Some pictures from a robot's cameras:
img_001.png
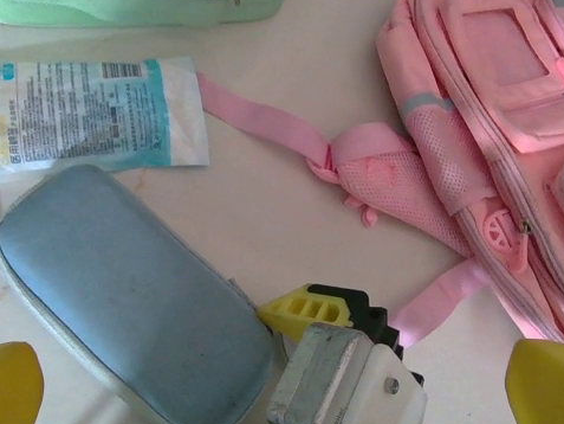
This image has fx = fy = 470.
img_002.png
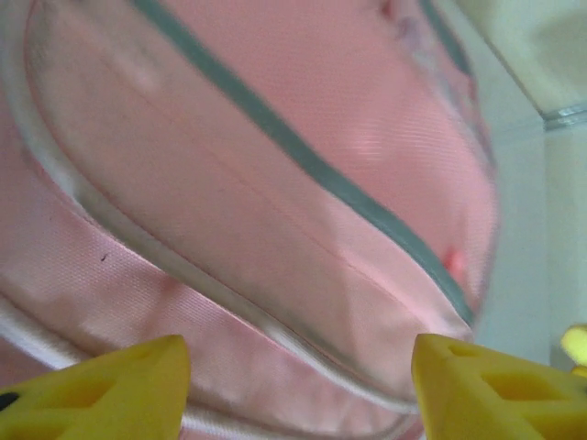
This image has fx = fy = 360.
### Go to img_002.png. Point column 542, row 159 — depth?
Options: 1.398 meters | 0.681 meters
0.681 meters

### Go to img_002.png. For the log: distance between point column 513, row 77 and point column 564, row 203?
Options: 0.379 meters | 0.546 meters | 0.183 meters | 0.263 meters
0.263 meters

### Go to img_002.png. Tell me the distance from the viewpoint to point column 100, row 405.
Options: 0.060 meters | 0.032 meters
0.060 meters

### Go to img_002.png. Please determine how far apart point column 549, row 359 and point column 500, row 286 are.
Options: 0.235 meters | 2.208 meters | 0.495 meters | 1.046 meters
0.235 meters

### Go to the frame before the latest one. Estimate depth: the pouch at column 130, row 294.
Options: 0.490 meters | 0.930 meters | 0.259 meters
0.259 meters

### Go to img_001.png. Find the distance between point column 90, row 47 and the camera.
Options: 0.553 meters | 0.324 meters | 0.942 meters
0.324 meters

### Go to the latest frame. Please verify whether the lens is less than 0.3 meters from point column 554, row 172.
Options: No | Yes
No

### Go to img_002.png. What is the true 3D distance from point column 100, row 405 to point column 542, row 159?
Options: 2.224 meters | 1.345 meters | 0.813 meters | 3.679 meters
0.813 meters

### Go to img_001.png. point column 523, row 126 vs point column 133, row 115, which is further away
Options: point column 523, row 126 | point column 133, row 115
point column 523, row 126

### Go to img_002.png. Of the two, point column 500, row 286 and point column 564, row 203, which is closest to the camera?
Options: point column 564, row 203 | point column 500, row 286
point column 500, row 286

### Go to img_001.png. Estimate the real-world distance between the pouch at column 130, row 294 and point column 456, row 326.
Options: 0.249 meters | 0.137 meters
0.249 meters

